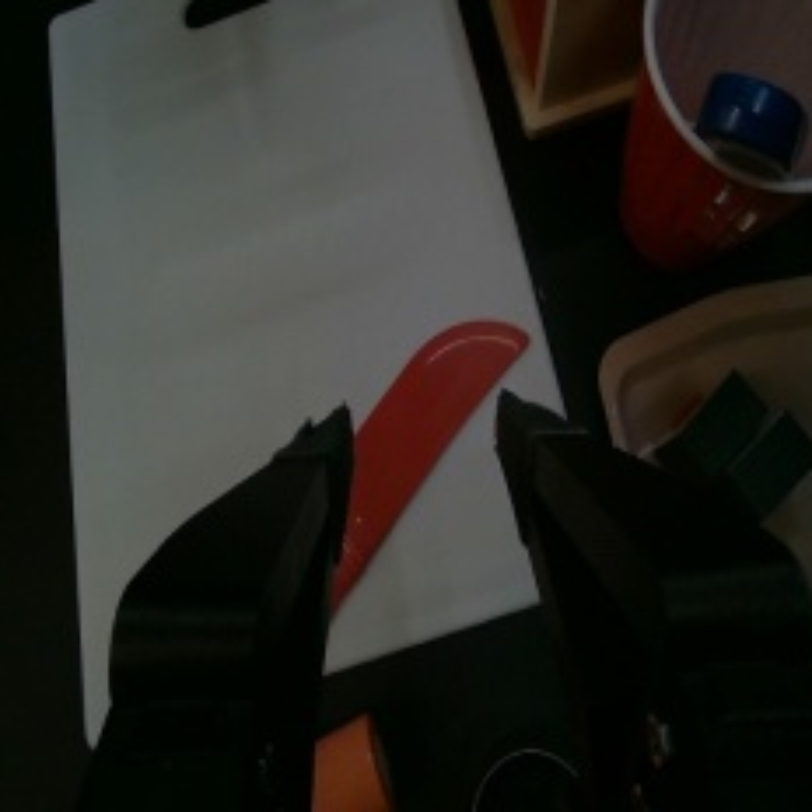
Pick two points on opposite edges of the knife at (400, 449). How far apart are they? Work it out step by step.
Actual size ≈ 3.8 cm
Edge pixels: (366, 425), (428, 469)
Apparent size = √((428 − 366)² + (469 − 425)²) = 76 px
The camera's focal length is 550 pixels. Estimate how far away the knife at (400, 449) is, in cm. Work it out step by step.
Distance from the camera = focal length × actual size ÷ apparent size = 550 × 3.8 ÷ 76 = 27.5 cm
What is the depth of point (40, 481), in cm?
30.5
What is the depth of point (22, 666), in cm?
28.5
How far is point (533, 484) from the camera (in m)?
0.119
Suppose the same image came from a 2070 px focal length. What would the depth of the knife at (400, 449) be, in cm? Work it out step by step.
Distance from the camera = focal length × actual size ÷ apparent size = 2070 × 3.8 ÷ 76 = 103.5 cm
